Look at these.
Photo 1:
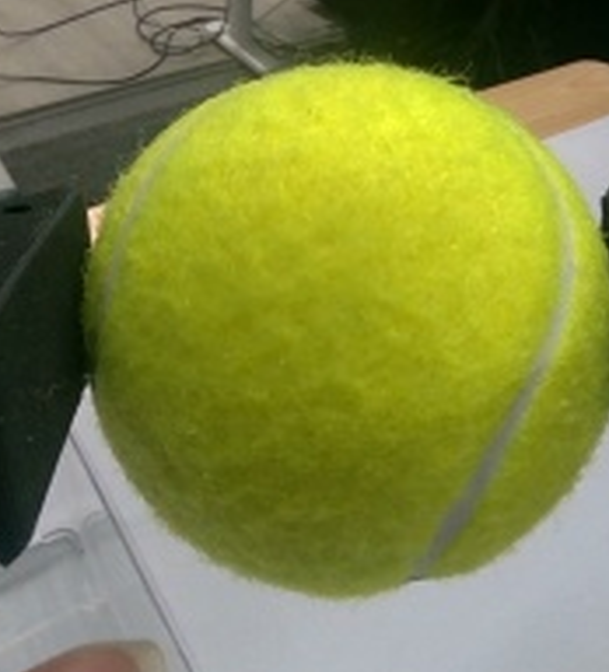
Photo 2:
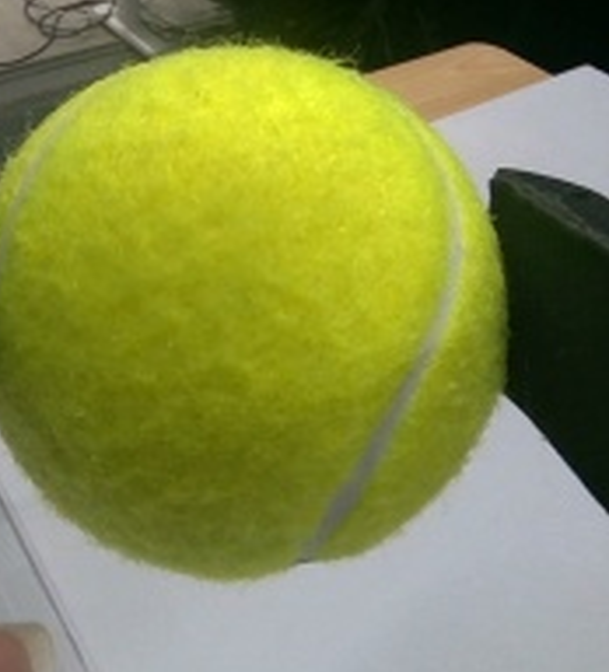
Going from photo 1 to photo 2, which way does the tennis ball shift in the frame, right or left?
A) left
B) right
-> A
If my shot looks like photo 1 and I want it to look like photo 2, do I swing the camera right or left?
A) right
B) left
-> A
